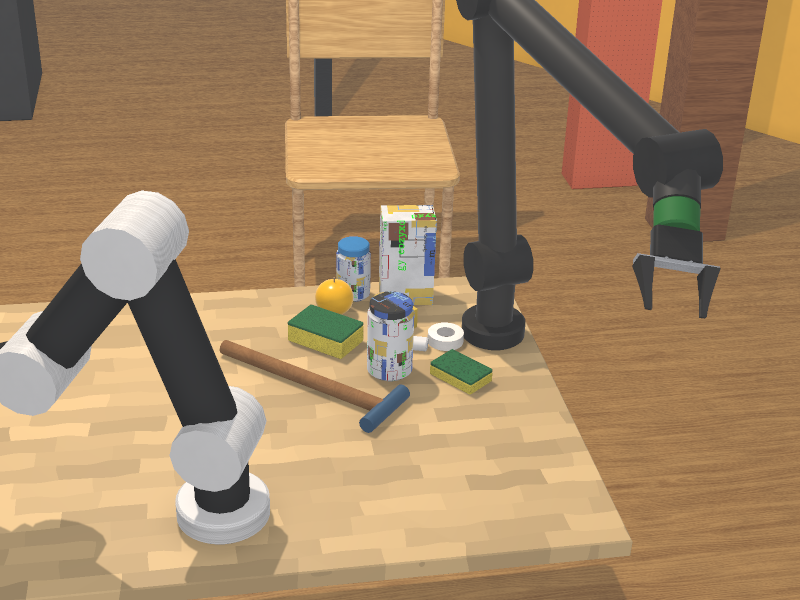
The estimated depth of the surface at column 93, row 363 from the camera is 7 feet.
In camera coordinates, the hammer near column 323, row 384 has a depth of 7 feet.
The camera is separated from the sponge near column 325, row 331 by 7 feet.
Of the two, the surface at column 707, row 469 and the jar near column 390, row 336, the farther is the surface at column 707, row 469.
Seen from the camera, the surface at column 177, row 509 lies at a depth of 6 feet.
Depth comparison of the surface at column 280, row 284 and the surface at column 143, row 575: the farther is the surface at column 280, row 284.
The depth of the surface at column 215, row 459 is 5 feet.
